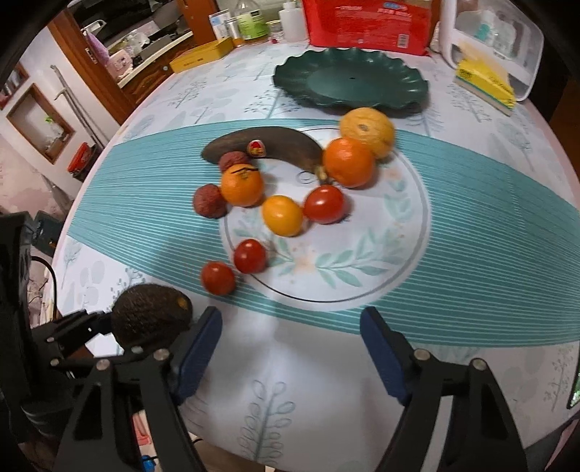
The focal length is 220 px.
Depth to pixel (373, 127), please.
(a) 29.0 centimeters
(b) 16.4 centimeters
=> (b) 16.4 centimeters
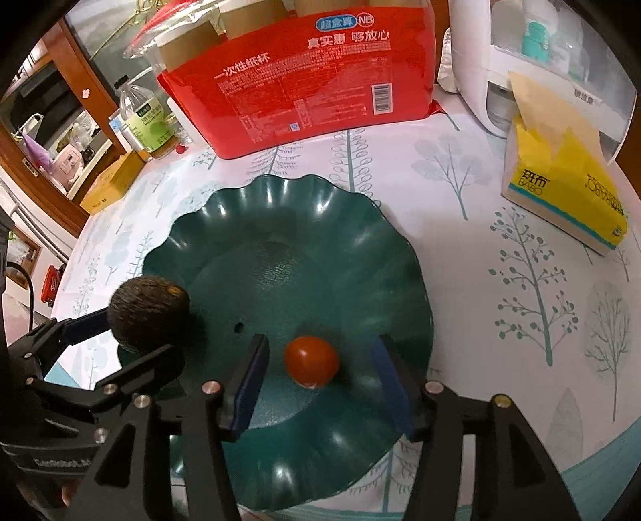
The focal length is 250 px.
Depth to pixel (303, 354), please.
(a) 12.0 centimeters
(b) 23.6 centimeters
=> (a) 12.0 centimeters
